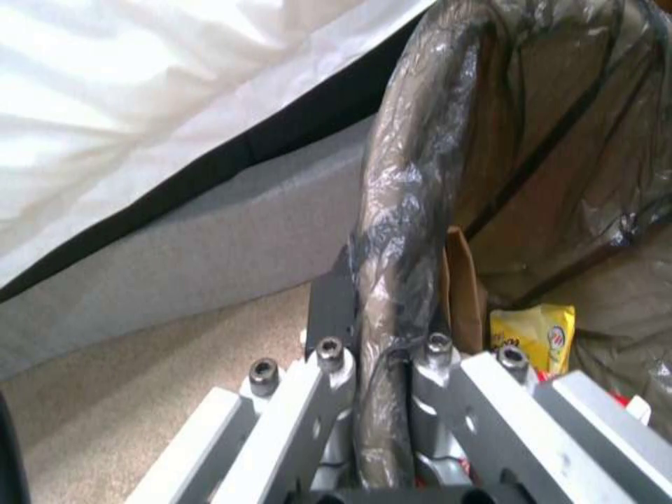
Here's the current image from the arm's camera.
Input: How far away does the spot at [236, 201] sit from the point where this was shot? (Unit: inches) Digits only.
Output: 21.8
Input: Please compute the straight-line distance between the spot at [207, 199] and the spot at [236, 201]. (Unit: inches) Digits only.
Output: 2.0
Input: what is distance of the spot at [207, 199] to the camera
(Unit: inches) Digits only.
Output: 22.2
